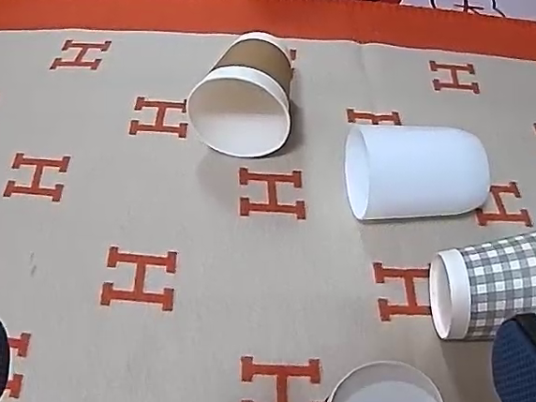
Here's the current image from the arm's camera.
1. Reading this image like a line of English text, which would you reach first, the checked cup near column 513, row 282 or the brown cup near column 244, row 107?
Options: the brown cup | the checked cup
the brown cup
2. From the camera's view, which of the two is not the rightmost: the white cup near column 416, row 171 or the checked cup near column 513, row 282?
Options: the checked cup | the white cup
the white cup
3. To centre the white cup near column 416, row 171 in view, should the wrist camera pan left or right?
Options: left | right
right
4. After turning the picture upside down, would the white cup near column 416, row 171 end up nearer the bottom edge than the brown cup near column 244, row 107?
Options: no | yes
no
